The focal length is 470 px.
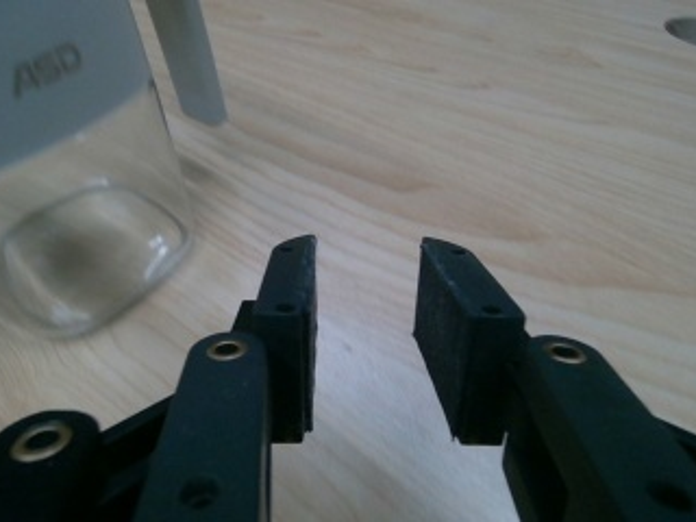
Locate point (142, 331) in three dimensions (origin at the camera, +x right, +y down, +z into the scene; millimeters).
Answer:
(-68, 23, 154)

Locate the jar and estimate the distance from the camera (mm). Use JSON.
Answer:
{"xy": [75, 246], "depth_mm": 159}

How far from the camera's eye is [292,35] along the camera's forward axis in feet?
0.99

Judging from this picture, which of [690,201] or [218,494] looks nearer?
[218,494]

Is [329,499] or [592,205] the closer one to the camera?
[329,499]

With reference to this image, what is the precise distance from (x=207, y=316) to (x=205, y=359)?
97 mm

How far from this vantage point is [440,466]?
0.13 meters

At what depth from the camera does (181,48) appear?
0.17 metres

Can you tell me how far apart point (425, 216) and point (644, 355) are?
0.292 ft

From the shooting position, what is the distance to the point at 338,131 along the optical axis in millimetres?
232

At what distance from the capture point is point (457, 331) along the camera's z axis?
3.06 inches

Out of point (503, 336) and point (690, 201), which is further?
point (690, 201)

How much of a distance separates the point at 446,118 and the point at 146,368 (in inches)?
7.16

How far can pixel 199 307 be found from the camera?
0.16 meters

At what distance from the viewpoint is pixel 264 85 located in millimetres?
260

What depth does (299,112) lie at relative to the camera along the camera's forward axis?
0.796 ft

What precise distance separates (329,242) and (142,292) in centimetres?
7.0

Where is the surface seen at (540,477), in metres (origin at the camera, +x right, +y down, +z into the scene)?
(0.026, 0.029, 0.064)
